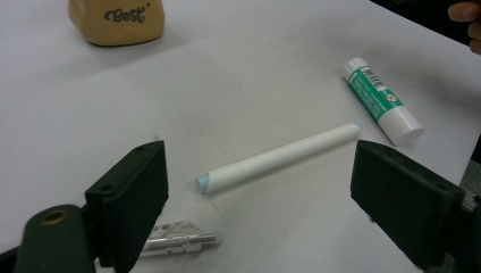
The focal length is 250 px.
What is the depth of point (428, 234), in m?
0.07
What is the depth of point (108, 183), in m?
0.07
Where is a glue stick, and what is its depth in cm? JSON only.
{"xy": [403, 129], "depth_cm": 20.5}
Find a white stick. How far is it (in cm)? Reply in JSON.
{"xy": [236, 172], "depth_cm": 16.3}
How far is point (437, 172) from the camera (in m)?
0.21
